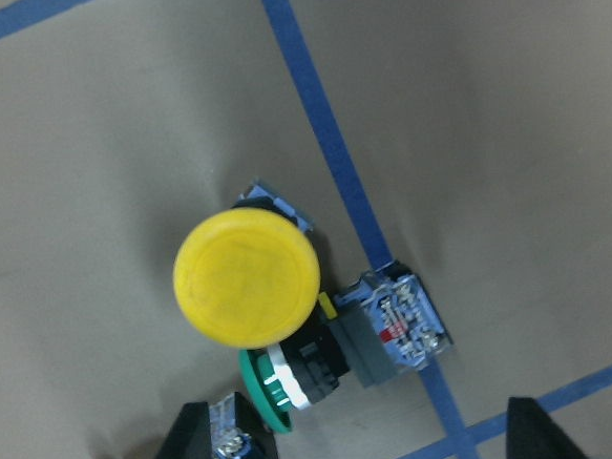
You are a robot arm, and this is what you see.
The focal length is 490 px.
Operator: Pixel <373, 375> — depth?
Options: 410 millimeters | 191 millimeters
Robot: 191 millimeters
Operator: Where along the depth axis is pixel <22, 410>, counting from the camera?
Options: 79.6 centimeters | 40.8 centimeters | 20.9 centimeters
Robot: 20.9 centimeters
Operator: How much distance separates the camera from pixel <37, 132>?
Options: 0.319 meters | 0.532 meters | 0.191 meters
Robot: 0.191 meters
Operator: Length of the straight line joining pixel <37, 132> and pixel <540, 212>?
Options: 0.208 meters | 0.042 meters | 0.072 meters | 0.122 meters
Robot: 0.208 meters
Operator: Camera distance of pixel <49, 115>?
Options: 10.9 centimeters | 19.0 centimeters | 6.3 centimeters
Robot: 19.0 centimeters
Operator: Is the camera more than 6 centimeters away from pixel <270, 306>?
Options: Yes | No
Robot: Yes
